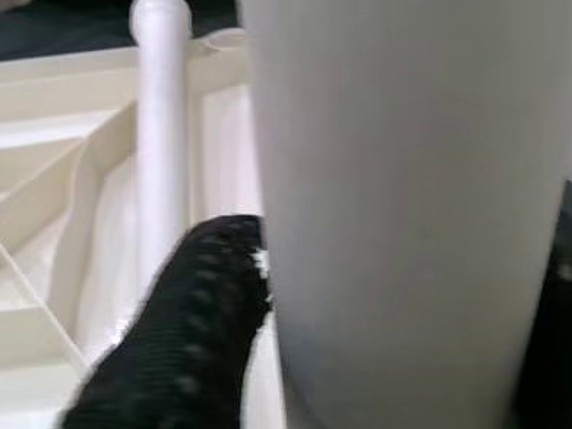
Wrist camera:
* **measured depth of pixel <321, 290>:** 66mm
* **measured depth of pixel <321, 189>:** 59mm
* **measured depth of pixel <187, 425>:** 60mm
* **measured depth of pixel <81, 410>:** 62mm
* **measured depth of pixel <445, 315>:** 62mm
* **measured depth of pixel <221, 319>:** 68mm
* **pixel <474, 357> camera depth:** 66mm
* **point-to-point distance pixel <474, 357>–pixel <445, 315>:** 8mm
